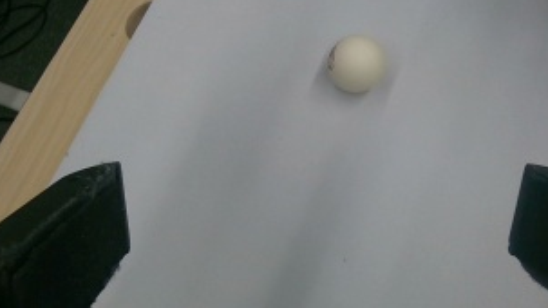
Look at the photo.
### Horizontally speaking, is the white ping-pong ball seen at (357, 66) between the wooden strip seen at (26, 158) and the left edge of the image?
No

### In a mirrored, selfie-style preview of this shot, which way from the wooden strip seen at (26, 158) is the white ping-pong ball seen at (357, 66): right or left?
Left

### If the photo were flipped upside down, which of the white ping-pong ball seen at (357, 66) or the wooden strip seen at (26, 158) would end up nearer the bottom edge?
The white ping-pong ball

